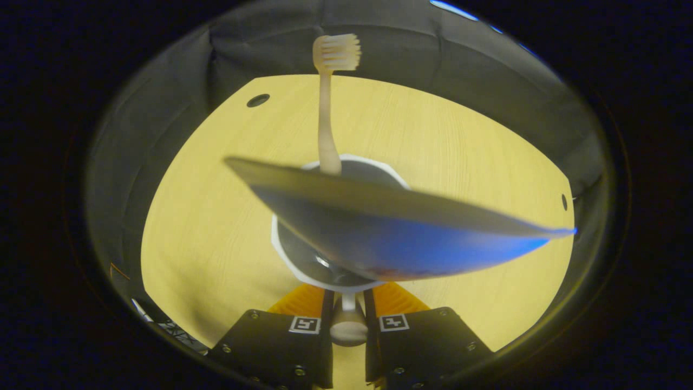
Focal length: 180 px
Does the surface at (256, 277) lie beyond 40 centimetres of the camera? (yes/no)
no
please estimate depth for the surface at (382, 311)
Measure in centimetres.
Roughly 7.2 centimetres.
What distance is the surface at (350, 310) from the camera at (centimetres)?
Its depth is about 7.7 centimetres.
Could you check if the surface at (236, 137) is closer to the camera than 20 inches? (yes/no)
yes
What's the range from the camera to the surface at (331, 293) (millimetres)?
It's 94 millimetres away.
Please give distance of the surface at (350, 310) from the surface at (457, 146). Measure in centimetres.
About 27.7 centimetres, straight-line.
